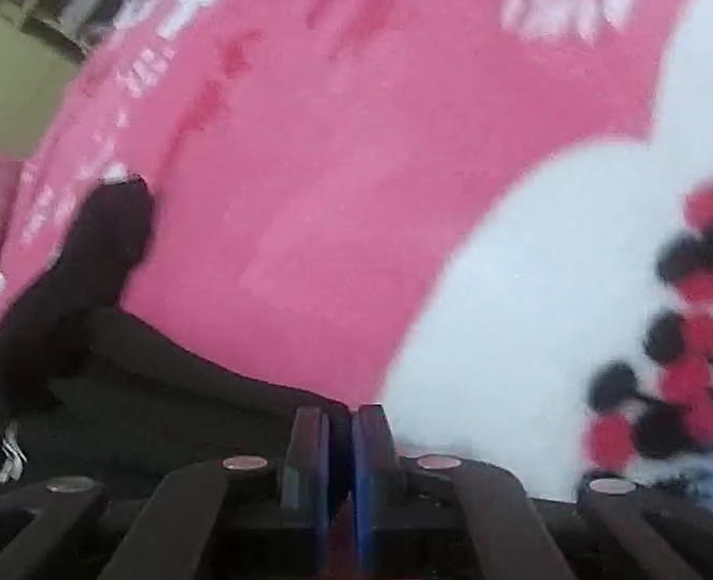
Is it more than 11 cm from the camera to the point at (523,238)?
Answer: Yes.
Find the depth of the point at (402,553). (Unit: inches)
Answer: 3.6 in.
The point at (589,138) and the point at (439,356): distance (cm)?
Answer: 6.6 cm
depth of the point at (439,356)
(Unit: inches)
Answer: Roughly 7.8 in from the viewpoint.
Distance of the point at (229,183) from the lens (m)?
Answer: About 0.407 m from the camera.
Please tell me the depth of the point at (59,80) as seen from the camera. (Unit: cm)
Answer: The camera is 221.0 cm from the point at (59,80).
